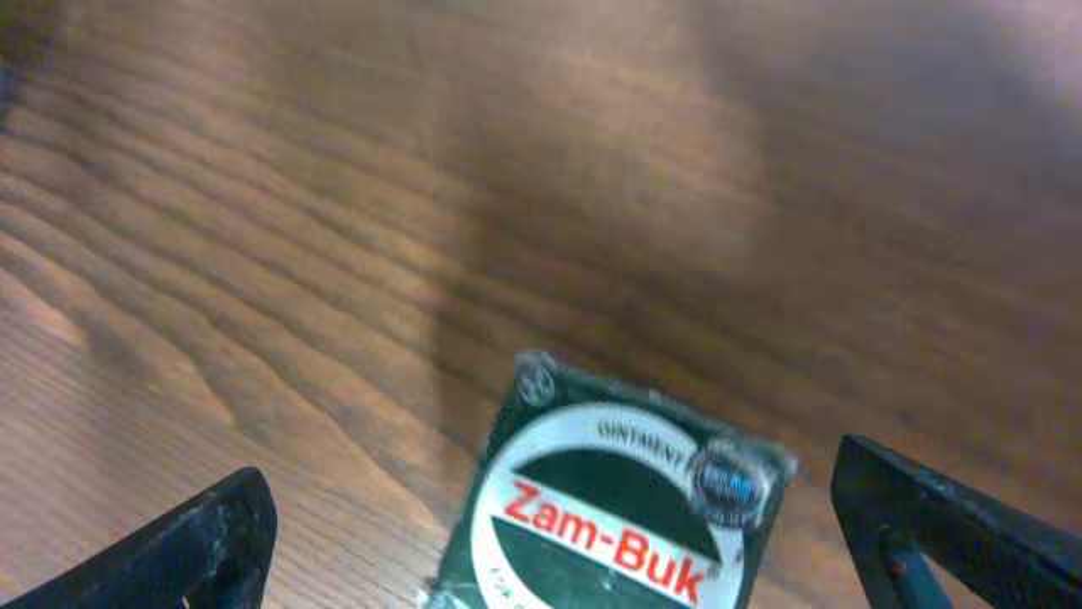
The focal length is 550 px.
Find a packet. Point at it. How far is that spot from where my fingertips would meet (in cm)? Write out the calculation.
Where the fingertips would meet: pixel (534, 503), depth ≈ 9.5 cm
Packet: pixel (626, 499), depth ≈ 11.3 cm
Ahead = object depth - fingertip depth = 11.3 - 9.5 = 1.8 cm
Right of the fingertips ≈ 1.9 cm
Down from the fingertips ≈ 0.6 cm
Straight-line distance = √(ahead² + right² + down²) = √(1.8² + 1.9² + 0.6²) = 2.7 cm
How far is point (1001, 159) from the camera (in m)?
0.134
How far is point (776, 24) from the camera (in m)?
0.151
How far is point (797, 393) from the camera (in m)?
0.132
